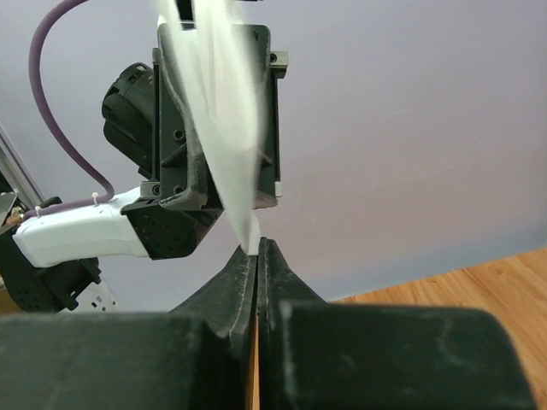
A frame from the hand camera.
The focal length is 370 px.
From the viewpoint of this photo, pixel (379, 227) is 78.7 cm away.
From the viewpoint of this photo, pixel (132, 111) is 27.5 cm away.
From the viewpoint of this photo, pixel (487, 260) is 83.5 cm away.
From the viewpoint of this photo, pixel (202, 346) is 3.9 cm away.
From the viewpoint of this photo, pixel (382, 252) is 81.5 cm away.
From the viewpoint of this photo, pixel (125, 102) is 27.4 cm away.
